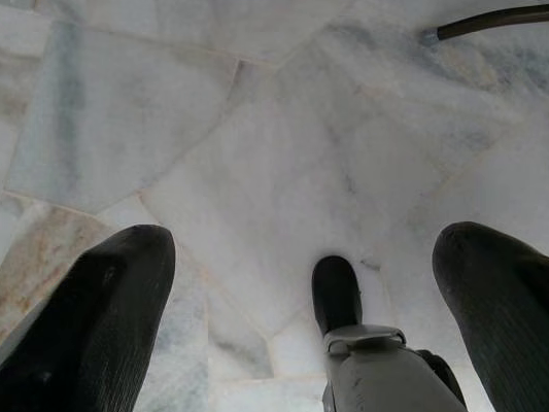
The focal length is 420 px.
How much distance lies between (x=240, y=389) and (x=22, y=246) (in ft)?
1.441

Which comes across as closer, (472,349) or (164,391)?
(472,349)

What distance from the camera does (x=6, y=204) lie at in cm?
72.0

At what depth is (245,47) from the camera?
70.3cm

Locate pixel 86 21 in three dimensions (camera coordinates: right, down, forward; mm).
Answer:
(-329, -323, 736)

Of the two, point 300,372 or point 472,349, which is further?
point 300,372

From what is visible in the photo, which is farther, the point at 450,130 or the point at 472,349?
the point at 450,130

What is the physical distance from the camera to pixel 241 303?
0.667m

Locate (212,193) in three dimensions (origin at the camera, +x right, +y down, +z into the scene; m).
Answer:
(-0.100, -0.020, 0.686)

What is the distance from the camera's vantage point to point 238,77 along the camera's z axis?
2.294 ft

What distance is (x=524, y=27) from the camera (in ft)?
2.196

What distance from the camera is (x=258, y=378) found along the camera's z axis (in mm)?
654

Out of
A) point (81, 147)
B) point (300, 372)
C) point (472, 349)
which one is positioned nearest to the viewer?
point (472, 349)

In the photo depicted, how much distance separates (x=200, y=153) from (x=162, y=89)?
0.131 m

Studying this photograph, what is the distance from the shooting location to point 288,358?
65.3 centimetres

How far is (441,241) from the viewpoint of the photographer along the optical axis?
10.4 centimetres

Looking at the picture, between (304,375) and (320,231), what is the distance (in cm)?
22.7

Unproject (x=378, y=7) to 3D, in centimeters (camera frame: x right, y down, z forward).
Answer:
(17.1, -32.6, 69.0)

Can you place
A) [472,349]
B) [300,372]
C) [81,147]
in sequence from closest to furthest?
1. [472,349]
2. [300,372]
3. [81,147]

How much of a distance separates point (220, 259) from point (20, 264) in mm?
347

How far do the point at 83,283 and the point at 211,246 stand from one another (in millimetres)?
618

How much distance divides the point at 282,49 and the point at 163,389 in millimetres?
587

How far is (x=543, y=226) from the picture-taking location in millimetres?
642
